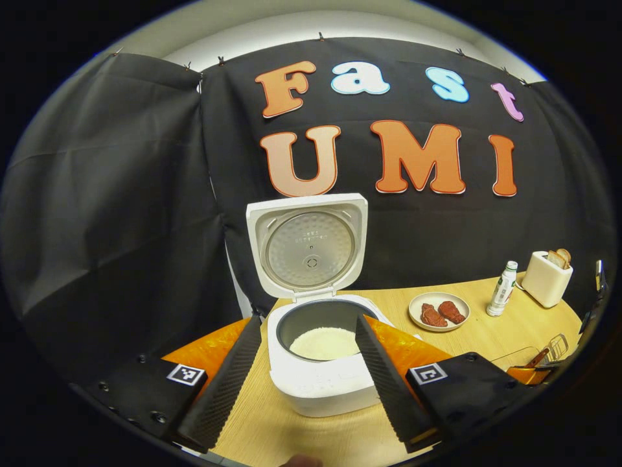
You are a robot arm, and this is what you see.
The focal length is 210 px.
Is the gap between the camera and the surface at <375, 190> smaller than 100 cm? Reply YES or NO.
YES

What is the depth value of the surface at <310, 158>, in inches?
30.3 in

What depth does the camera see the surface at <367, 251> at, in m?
0.782 m

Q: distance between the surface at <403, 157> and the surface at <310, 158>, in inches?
14.0 in

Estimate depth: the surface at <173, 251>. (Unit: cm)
66.0 cm

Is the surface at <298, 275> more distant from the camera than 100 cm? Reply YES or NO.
NO

